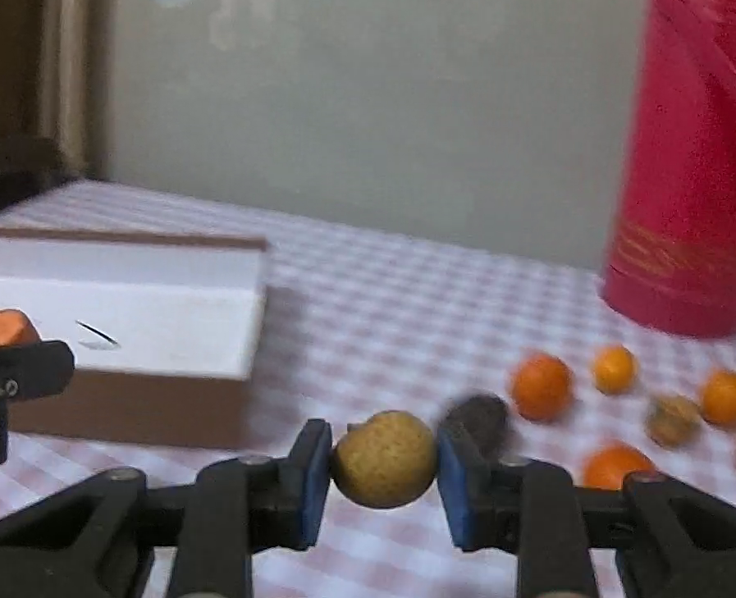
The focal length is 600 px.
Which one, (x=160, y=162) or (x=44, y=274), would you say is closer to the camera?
(x=44, y=274)

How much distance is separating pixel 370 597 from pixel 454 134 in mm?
519

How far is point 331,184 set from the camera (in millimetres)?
714

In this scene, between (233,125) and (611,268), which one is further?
(233,125)

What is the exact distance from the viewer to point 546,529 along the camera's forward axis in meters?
0.075

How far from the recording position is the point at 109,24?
753mm

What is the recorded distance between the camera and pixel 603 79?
1.849 ft

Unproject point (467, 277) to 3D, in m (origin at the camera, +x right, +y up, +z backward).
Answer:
(0.091, 0.020, -0.561)

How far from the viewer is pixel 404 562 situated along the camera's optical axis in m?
0.245

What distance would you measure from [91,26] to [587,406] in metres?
0.817

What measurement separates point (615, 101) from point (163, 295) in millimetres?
470

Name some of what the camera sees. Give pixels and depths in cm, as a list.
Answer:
- round yellow-brown fruit (386, 457): 11.6 cm
- box (136, 307): 44.2 cm
- tall red thermos (720, 127): 40.7 cm
- carrot chunk (1, 329): 18.8 cm

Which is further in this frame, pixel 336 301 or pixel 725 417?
pixel 336 301

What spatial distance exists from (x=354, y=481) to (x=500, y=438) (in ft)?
0.658

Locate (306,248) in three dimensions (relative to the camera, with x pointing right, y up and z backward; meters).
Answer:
(-0.060, 0.049, -0.599)

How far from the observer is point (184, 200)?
2.369ft

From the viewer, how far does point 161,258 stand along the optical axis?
47.2 cm

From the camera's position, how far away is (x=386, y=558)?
247 mm
